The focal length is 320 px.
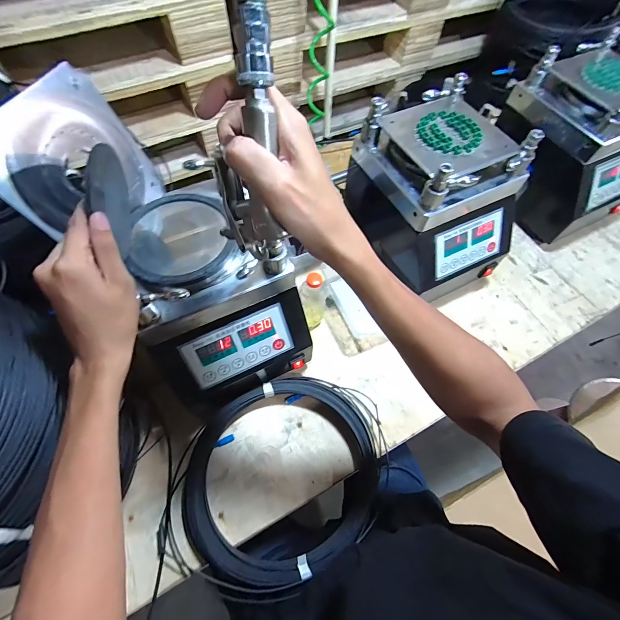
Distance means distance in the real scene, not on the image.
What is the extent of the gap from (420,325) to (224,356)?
295 mm

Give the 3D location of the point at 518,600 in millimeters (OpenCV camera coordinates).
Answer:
(141, 197, 217)

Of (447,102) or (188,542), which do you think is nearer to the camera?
(188,542)

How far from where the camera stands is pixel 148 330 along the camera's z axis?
1.277 feet

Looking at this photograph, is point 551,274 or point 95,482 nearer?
point 95,482

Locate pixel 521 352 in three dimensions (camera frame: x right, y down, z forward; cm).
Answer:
(42.3, 8.4, 64.1)

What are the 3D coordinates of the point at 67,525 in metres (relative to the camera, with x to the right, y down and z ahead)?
(-0.191, 0.170, 0.252)

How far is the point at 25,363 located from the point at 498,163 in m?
0.70

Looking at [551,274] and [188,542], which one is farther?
[551,274]

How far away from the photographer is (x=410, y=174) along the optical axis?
1.734ft

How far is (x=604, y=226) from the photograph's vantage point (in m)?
0.80

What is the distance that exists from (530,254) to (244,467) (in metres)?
0.78

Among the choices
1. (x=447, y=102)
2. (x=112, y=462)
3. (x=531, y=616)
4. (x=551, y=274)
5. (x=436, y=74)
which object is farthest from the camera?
(x=436, y=74)

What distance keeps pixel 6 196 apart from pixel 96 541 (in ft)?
1.11

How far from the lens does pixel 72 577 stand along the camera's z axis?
0.24m

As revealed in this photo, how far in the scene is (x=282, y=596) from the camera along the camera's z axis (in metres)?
0.43

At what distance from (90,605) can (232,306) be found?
31.0 cm

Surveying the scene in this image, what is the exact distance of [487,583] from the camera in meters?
0.24

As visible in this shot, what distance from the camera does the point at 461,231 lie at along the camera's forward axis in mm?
559

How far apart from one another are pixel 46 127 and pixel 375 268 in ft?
1.25

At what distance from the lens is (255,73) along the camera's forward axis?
197mm

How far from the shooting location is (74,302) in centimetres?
28.1

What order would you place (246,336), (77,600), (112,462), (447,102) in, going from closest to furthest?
(77,600), (112,462), (246,336), (447,102)
